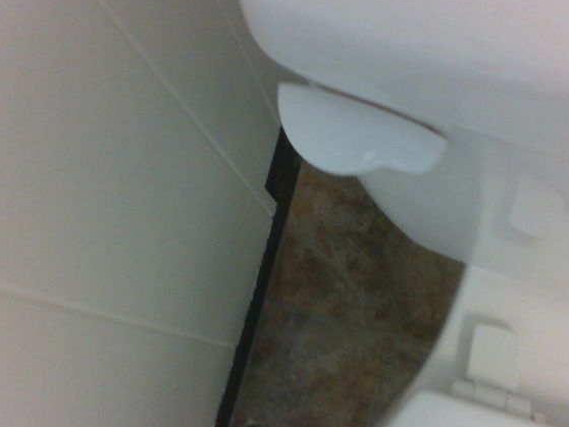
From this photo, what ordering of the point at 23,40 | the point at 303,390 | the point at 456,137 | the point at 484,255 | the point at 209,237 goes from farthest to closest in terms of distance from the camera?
the point at 303,390
the point at 209,237
the point at 484,255
the point at 23,40
the point at 456,137

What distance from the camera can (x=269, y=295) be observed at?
36.05 inches

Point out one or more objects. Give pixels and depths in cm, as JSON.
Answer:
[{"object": "flush lever", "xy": [359, 135], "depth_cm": 25.3}]

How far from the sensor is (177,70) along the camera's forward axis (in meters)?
0.51

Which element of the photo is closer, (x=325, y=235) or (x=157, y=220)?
(x=157, y=220)

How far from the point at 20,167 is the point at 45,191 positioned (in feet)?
0.09

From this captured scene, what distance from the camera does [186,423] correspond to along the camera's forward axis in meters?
0.71

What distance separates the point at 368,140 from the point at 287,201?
637 mm

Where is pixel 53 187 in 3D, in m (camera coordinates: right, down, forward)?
(-0.145, -0.017, 0.395)

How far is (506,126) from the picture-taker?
227 mm

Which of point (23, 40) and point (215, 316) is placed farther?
point (215, 316)

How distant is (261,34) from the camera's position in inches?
9.35

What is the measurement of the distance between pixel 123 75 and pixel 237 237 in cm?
32.1

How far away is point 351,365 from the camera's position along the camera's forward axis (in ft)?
2.92

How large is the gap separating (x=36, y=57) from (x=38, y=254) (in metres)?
0.12

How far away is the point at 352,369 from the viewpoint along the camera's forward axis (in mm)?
887

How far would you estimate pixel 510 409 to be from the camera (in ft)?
1.48

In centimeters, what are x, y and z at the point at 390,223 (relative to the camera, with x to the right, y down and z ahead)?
(15.9, 1.5, 93.0)
